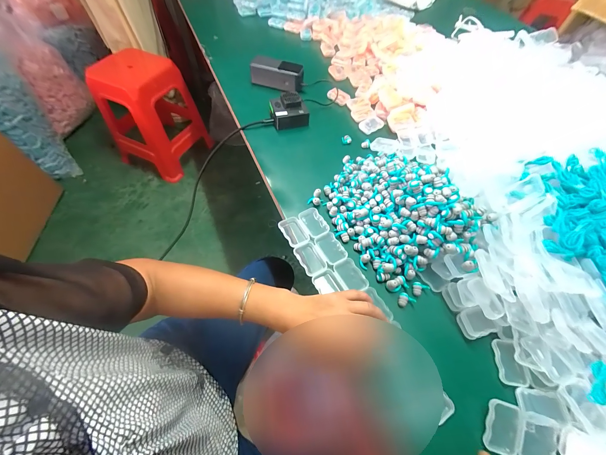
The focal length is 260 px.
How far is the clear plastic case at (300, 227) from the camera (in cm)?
44.6
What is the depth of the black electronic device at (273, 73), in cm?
67.9
